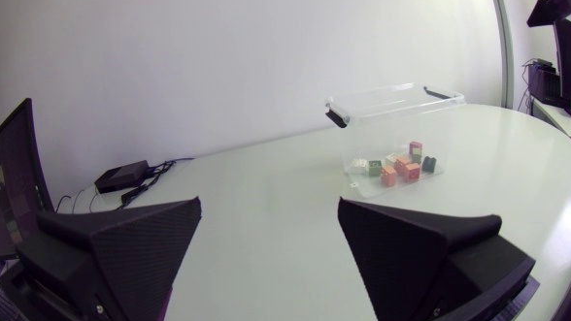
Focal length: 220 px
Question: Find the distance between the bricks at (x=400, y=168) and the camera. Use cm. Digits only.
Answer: 40.4

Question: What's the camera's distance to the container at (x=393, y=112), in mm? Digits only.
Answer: 323

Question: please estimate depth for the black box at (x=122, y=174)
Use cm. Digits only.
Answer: 65.8

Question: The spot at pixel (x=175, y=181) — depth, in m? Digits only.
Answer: 0.655

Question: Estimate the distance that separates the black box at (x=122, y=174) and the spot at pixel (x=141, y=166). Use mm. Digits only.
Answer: 82

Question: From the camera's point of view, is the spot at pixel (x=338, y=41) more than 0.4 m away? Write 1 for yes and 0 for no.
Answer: 1

